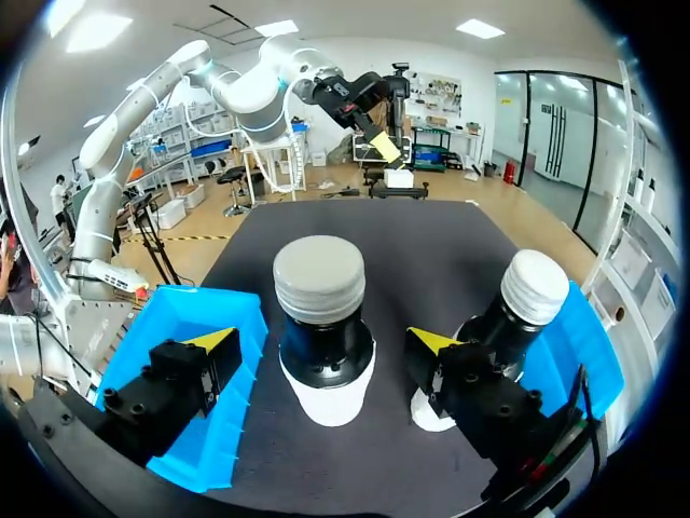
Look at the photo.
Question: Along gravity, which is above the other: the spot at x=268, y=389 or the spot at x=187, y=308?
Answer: the spot at x=187, y=308

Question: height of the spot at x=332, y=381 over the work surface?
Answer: 0.131 m

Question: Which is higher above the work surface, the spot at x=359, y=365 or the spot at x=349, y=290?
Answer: the spot at x=349, y=290

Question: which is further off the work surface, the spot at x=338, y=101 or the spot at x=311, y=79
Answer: the spot at x=311, y=79

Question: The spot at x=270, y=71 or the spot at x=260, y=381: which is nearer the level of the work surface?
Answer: the spot at x=260, y=381

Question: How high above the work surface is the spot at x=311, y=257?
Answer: 0.197 m

